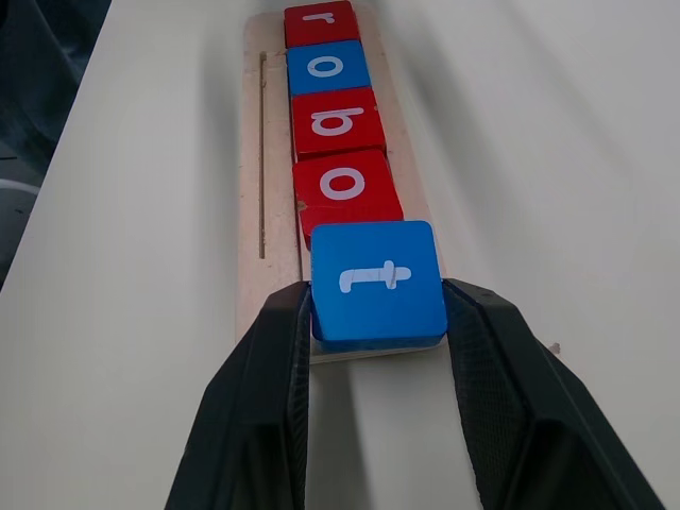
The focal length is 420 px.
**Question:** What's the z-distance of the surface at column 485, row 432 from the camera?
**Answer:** Estimated at 7.2 centimeters.

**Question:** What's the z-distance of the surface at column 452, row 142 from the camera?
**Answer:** Estimated at 16.5 centimeters.

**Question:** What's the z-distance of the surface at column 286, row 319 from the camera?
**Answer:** Estimated at 7.7 centimeters.

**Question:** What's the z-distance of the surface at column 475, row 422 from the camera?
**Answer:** Estimated at 7.7 centimeters.

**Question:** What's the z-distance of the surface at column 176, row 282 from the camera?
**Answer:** Estimated at 13.7 centimeters.

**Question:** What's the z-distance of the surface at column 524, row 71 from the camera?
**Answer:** Estimated at 18.3 centimeters.

